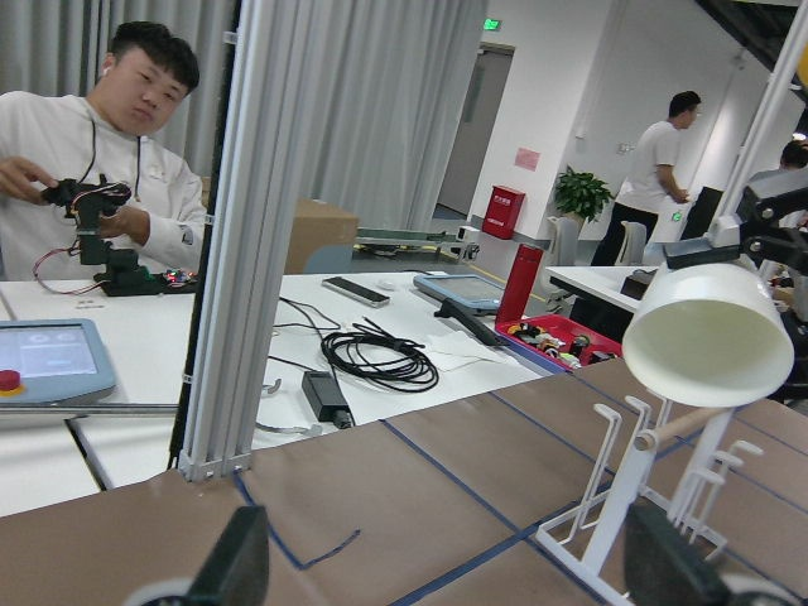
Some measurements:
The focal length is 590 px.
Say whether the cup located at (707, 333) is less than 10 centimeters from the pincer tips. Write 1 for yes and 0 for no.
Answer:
0
